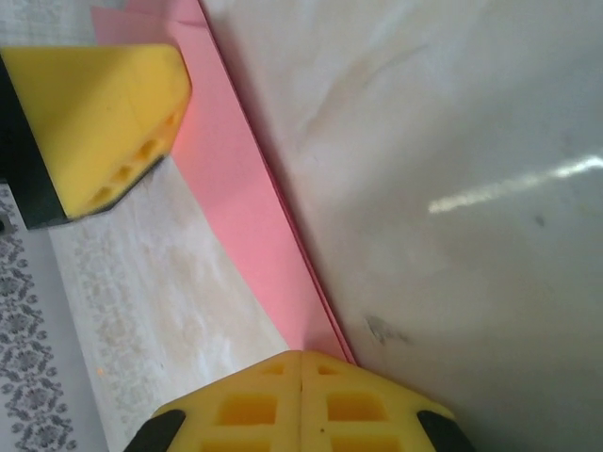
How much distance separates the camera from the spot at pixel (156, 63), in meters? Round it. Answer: 0.11 m.
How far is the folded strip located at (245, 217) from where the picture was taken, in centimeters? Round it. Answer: 11 cm.
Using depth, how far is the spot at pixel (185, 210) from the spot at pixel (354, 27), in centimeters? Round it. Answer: 10 cm.
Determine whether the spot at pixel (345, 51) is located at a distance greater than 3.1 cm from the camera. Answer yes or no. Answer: Yes.
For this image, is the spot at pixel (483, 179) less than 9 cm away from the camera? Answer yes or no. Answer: Yes.
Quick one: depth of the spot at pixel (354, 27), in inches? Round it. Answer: 3 in.
